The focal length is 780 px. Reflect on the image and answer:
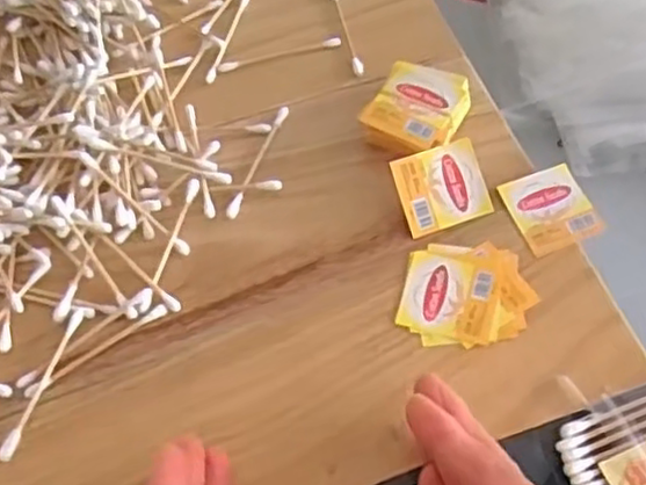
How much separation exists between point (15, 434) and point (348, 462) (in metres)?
0.145

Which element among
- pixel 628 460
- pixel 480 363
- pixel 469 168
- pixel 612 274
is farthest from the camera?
pixel 612 274

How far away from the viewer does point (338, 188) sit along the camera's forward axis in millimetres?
398

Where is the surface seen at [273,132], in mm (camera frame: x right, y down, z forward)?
(-27, -59, 414)

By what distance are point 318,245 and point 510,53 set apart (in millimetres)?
182

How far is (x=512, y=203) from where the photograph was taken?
1.263 feet

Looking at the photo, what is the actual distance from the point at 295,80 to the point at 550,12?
0.536 feet

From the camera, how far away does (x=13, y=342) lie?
0.364 metres

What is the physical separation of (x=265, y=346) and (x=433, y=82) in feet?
0.523

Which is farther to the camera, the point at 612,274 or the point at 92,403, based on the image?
the point at 612,274

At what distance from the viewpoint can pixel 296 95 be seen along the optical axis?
428mm

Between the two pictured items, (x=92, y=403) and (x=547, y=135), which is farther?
(x=547, y=135)

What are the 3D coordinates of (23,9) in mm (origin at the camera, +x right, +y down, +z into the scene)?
(-170, -132, 441)

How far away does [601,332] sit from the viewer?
1.146 ft

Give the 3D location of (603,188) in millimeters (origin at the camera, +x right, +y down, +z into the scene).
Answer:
(161, -31, 442)

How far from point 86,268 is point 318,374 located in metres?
0.124

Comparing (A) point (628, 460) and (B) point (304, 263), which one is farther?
(B) point (304, 263)

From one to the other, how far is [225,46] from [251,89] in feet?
0.110

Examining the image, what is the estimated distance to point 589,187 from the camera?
444mm

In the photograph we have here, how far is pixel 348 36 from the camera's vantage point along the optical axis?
44.5 cm

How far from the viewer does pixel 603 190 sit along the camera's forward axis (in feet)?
1.452

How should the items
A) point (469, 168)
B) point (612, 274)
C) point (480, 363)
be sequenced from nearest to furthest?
point (480, 363) → point (469, 168) → point (612, 274)

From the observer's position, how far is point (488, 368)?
34.4 cm
